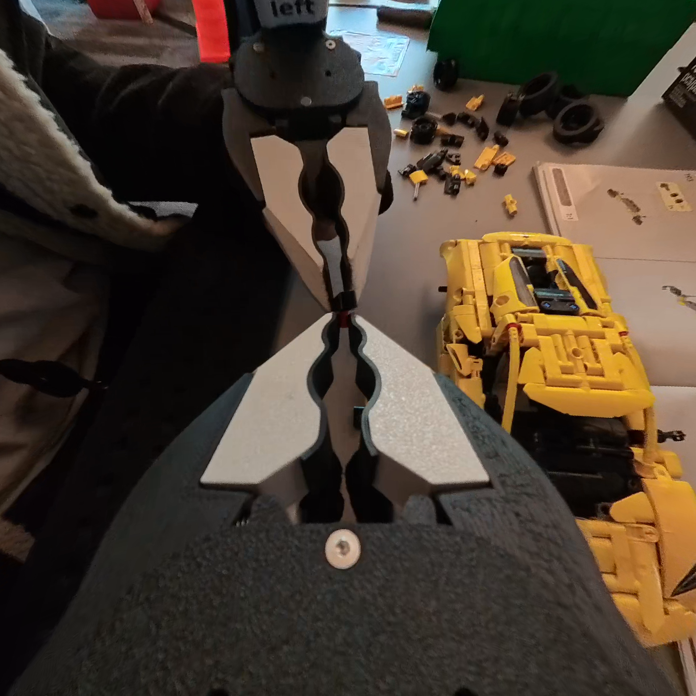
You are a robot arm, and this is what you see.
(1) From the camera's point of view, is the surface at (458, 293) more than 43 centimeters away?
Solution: No
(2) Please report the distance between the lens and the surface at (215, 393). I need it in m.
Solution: Close to 0.208 meters.
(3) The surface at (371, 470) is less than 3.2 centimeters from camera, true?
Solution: No
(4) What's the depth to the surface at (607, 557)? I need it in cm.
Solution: About 14.9 centimeters.
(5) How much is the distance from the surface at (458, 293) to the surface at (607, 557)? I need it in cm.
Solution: Best guess: 17.1 centimeters.
